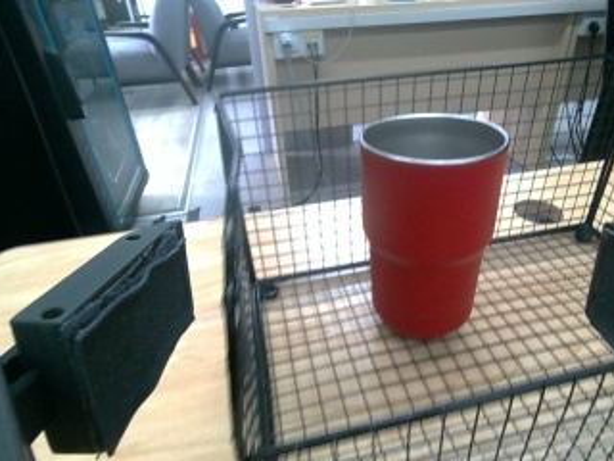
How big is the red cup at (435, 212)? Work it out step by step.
Real size ~ 14.8 cm
Endpoints: (435, 114), (435, 337)
Size in pixels = 337 - 114 = 223 px
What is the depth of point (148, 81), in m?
2.955
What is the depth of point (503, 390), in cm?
14.5
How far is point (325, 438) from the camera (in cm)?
13.5
